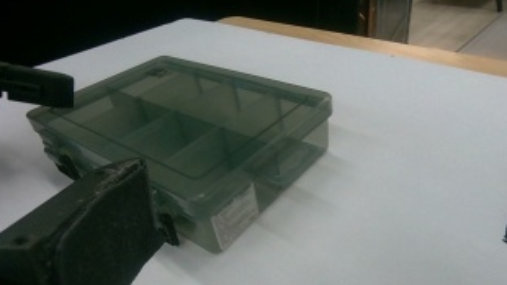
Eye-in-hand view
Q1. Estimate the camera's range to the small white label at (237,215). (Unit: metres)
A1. 0.211 m

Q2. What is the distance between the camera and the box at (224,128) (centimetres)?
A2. 24.1 cm

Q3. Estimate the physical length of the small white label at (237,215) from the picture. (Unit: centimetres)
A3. 3.3 cm

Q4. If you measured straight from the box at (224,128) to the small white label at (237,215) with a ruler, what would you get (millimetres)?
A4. 64 mm

